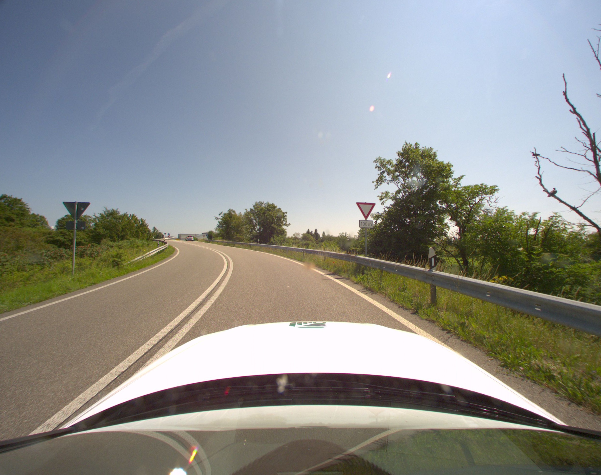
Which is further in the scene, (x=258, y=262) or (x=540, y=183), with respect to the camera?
(x=258, y=262)

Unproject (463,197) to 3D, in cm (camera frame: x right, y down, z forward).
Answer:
(635, -153, 899)

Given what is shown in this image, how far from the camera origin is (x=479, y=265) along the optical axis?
819 centimetres

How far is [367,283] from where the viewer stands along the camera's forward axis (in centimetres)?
679

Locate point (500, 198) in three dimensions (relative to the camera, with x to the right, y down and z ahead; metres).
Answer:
(7.49, -1.42, 8.58)

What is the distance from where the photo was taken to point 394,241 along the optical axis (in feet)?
36.0

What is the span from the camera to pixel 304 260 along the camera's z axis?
46.6 feet

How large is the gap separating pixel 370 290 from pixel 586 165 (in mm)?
6310

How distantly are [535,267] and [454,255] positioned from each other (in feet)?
8.50

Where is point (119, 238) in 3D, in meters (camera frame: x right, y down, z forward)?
(-25.20, 0.27, 30.60)

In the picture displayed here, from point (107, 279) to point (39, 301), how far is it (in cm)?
299

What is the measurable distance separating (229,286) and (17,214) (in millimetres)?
85247

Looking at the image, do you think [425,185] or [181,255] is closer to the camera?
[425,185]

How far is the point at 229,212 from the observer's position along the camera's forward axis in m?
54.6

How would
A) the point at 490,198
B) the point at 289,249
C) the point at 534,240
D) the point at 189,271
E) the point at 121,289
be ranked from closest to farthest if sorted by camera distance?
the point at 534,240 → the point at 121,289 → the point at 490,198 → the point at 189,271 → the point at 289,249

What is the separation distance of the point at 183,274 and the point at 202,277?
1330 millimetres

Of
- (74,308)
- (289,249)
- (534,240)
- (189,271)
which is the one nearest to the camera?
(74,308)

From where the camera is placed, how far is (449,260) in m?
8.70

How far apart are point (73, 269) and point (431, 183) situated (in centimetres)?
1649

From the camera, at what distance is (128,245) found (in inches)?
971

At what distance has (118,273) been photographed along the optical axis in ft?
32.0

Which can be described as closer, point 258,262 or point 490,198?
point 490,198

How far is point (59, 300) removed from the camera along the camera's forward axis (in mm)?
6070
